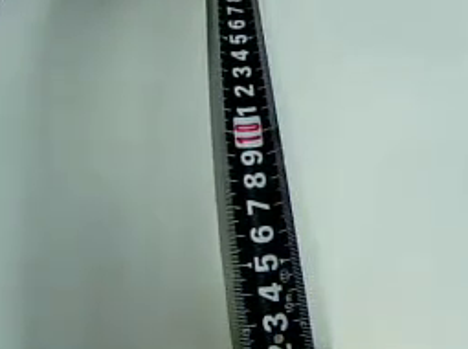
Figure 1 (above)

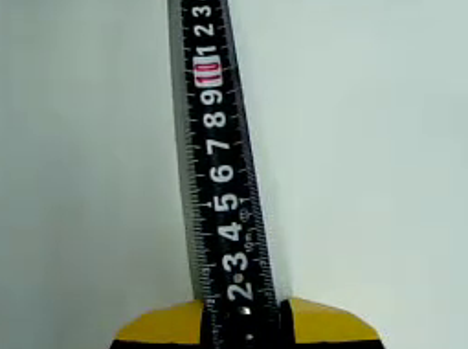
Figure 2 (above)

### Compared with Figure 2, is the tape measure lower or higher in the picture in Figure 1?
lower

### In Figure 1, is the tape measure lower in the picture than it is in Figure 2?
yes

